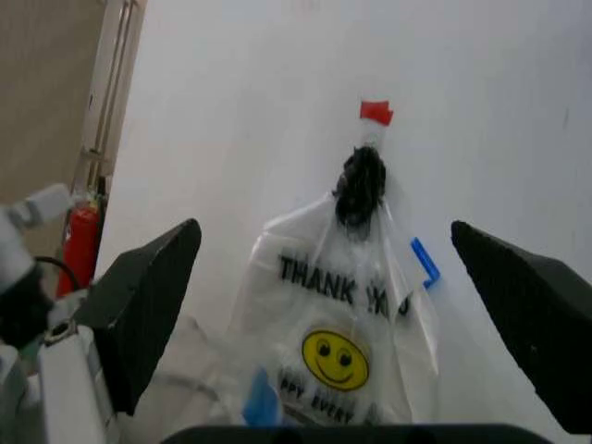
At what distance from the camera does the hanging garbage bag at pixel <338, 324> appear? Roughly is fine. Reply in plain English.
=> Seen from the camera, the hanging garbage bag at pixel <338, 324> lies at a depth of 487 mm.
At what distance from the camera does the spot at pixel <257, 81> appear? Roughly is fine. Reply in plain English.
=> Seen from the camera, the spot at pixel <257, 81> lies at a depth of 717 mm.
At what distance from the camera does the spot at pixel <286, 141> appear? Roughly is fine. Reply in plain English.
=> Seen from the camera, the spot at pixel <286, 141> lies at a depth of 647 mm.
